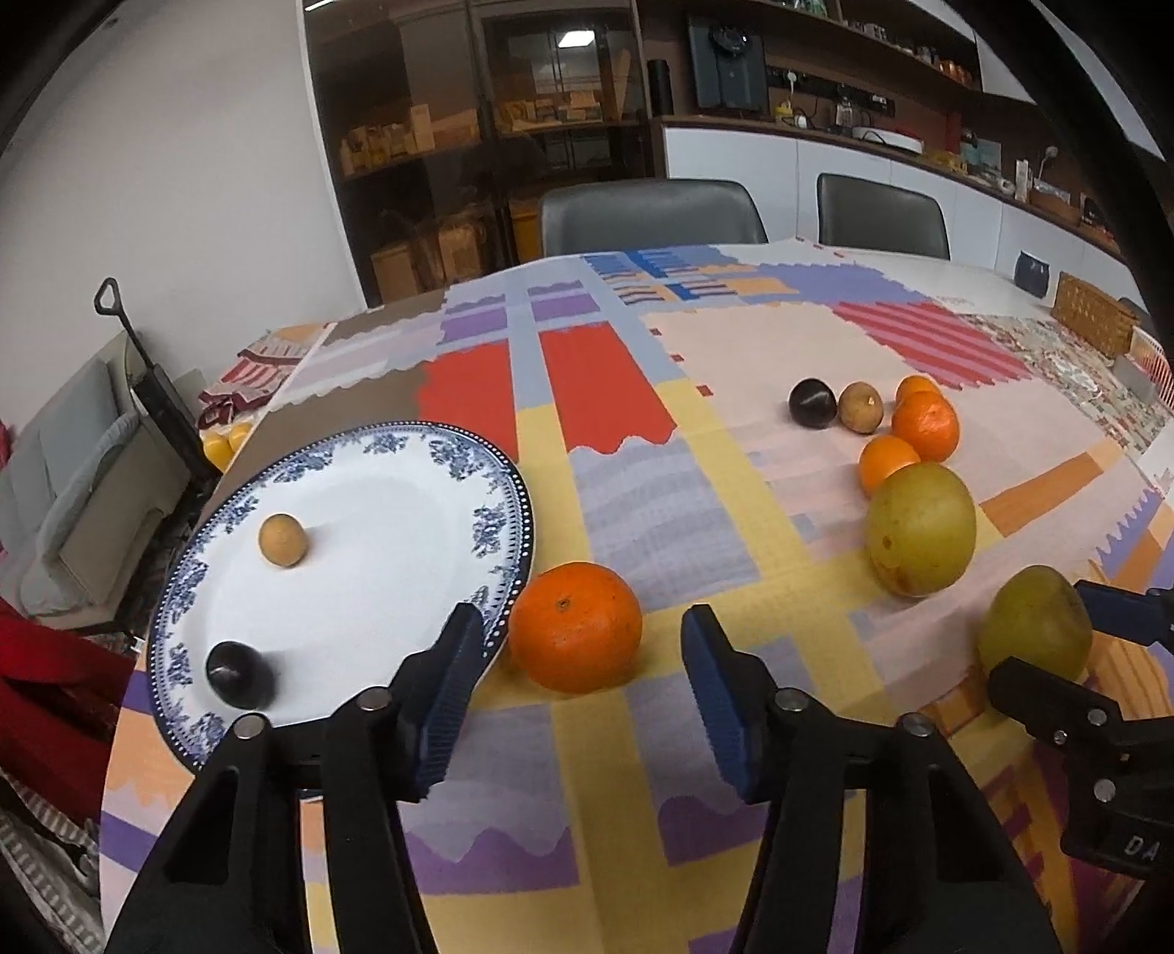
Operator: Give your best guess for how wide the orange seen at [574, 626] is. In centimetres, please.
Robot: 3.9 centimetres
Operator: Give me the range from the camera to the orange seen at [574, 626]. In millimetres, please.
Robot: 122 millimetres
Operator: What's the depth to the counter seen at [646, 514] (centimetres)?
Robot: 19.2 centimetres
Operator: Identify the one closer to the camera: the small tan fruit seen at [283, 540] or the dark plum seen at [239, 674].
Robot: the dark plum
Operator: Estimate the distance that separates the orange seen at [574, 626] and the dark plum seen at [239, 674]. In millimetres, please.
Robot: 129 millimetres
